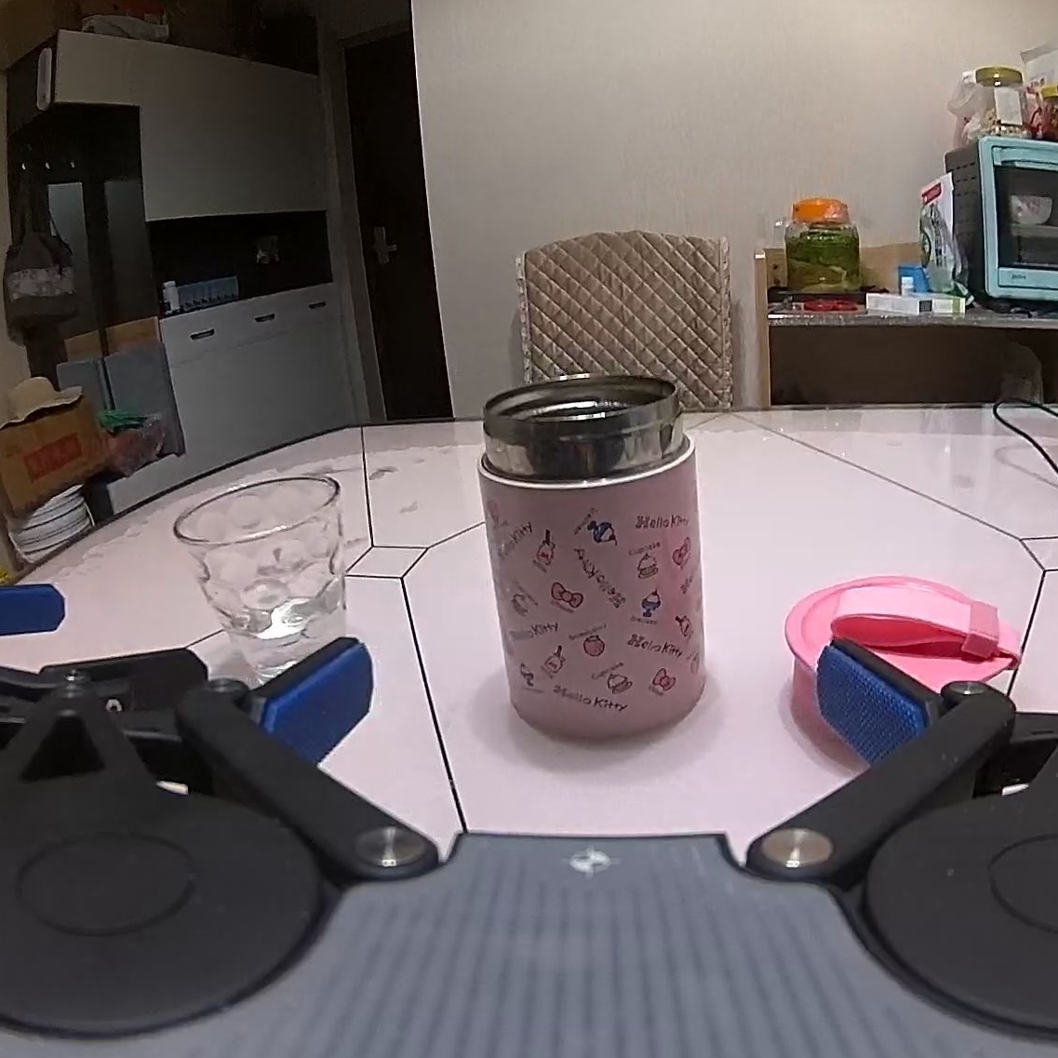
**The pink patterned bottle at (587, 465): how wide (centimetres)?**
Roughly 7.6 cm.

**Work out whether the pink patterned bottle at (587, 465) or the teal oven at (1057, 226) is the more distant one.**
Probably the teal oven.

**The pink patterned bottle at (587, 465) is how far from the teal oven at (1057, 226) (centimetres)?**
116.8 cm or so.

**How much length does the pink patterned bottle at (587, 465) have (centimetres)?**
Maybe 14.3 cm.

